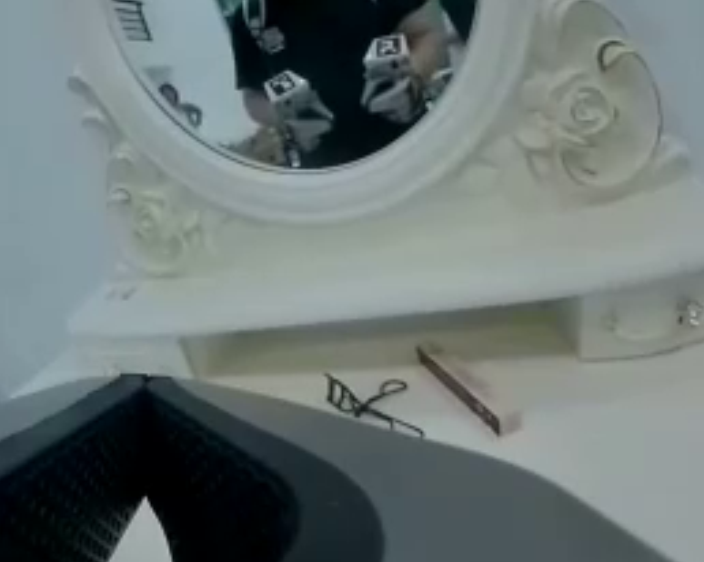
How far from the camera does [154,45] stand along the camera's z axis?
0.420 m

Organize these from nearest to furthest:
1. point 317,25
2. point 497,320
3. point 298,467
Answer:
1. point 298,467
2. point 317,25
3. point 497,320

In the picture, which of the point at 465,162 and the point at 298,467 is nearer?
the point at 298,467

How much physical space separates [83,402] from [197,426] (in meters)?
0.030

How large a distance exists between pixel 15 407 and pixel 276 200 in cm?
40.7

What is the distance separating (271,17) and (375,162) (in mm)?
203

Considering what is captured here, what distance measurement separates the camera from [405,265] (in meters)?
0.455

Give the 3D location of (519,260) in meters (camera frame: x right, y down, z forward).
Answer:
(0.152, -0.014, 0.406)

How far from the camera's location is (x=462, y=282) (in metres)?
0.394

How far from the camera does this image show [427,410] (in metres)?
0.396

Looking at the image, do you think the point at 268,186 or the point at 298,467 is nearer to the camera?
the point at 298,467

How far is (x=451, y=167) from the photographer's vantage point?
432 millimetres

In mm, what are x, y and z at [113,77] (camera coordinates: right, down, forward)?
(-284, -253, 413)

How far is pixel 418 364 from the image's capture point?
1.488ft

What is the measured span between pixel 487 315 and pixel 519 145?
0.171 m

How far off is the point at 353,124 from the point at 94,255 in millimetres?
469

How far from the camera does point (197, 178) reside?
1.507ft

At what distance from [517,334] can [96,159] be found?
0.550 metres

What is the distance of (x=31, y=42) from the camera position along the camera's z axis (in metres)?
0.427

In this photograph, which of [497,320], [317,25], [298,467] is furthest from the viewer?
[497,320]

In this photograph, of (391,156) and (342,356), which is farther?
(342,356)

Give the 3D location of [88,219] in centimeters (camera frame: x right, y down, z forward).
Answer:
(-41.2, -8.5, 56.4)

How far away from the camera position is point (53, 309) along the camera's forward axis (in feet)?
2.189
